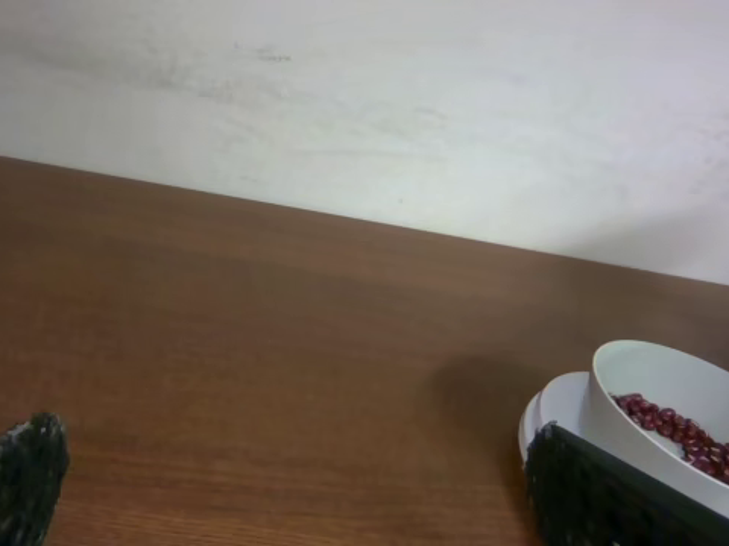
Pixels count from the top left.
Prompt: Tell me whether the white bowl near (678, 381) is left or right of the end effector.
Response: Right

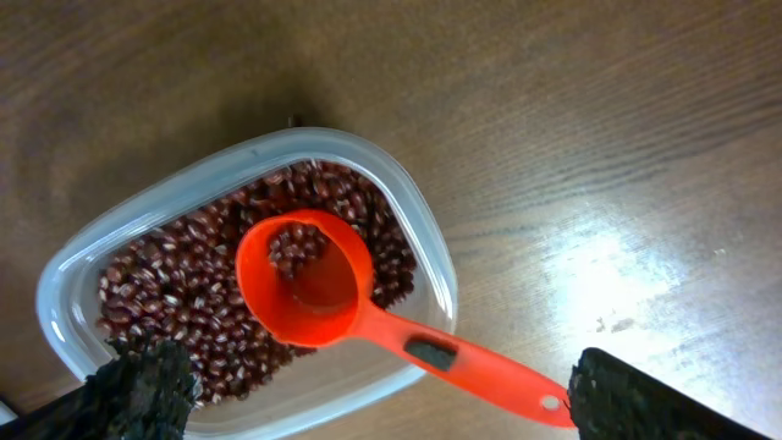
Prompt: Tell me whether the scoop near (315, 311) is left or right of the end effector.
Response: Left

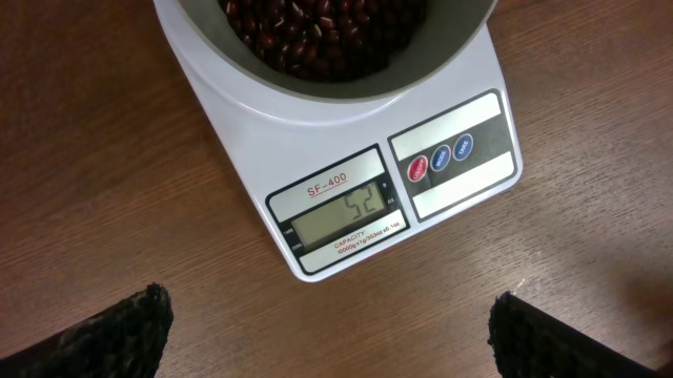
Prompt: Tell me whether the scale near (361, 171) is left or right of the end effector.
Response: Right

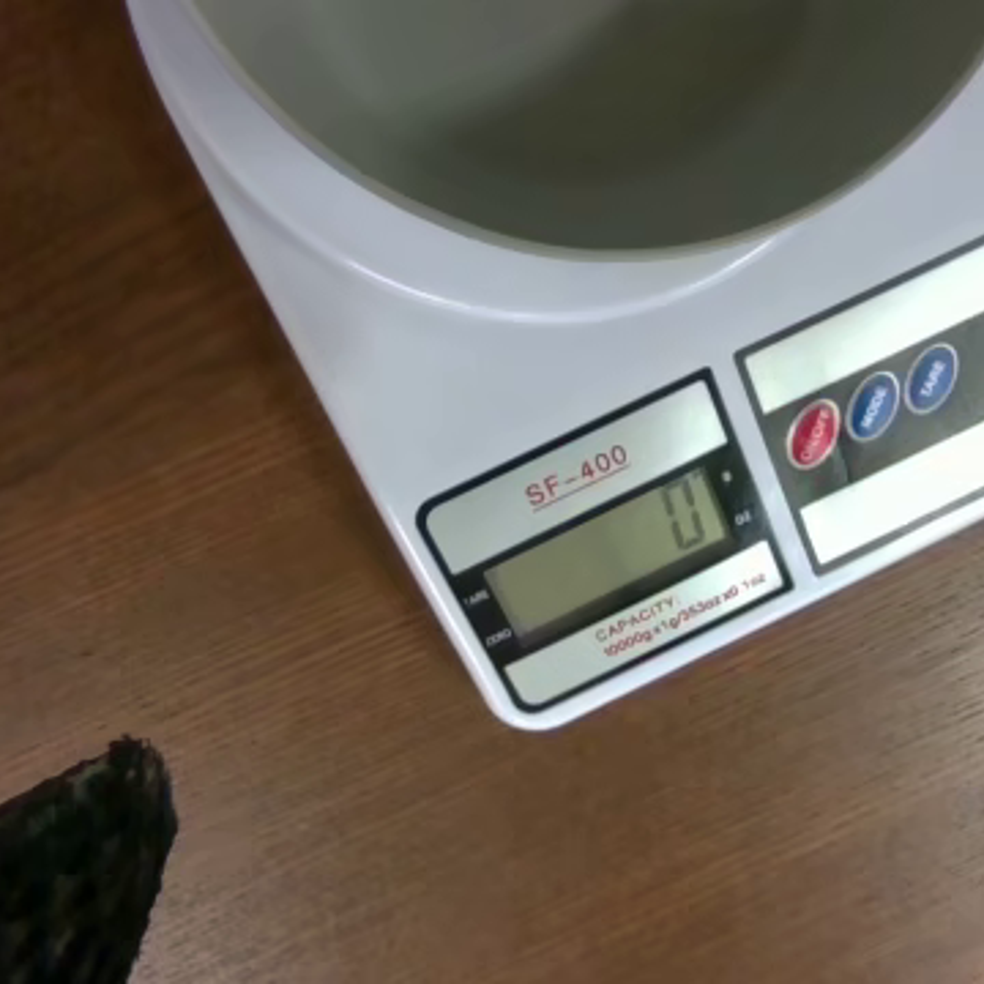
Prompt: Tell me whether the scale near (665, 435) is left or right of the end effector.
Response: Right

